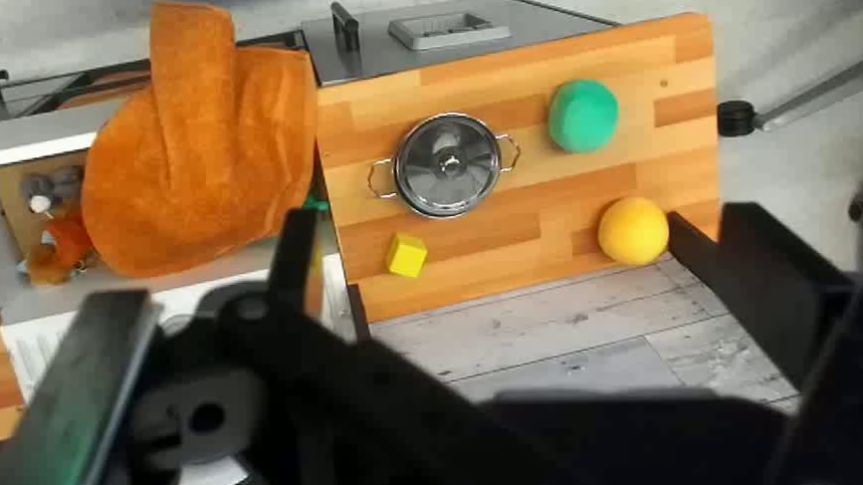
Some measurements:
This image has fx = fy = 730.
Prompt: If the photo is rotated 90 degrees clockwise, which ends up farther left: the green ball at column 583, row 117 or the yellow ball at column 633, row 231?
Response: the yellow ball

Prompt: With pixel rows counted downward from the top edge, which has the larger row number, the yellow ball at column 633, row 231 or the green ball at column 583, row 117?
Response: the yellow ball

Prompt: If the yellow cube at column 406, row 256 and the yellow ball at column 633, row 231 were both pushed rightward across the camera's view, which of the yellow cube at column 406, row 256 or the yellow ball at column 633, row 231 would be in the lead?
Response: the yellow ball

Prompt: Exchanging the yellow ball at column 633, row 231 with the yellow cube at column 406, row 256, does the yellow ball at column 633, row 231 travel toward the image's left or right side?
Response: left

